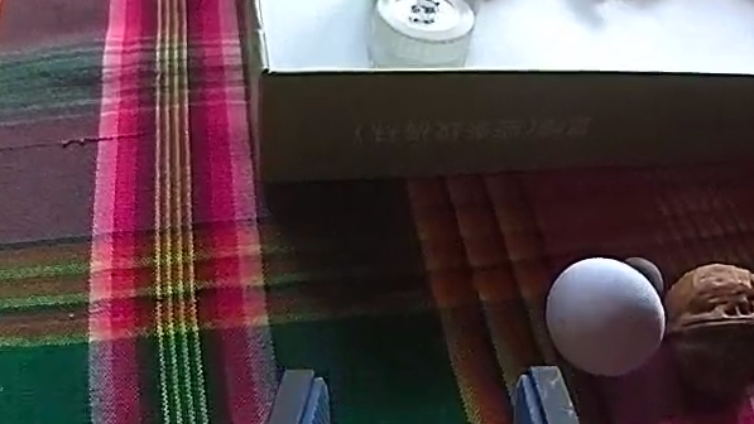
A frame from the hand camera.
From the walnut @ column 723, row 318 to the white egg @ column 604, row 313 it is 0.03 metres.
